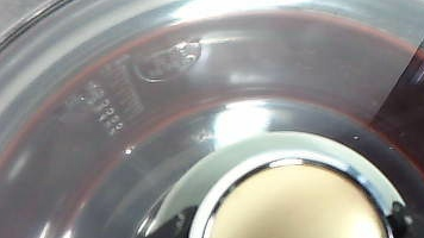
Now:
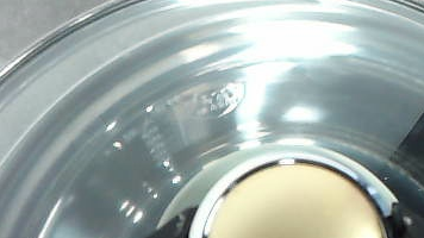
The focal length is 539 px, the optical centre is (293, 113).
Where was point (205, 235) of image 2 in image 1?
moved
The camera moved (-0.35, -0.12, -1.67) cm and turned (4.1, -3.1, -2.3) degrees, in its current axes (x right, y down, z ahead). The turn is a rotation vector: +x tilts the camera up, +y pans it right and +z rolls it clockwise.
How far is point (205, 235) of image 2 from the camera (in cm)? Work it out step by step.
Match in image 1: it moved, so can't triangulate
Depth ≈ 11.0 cm
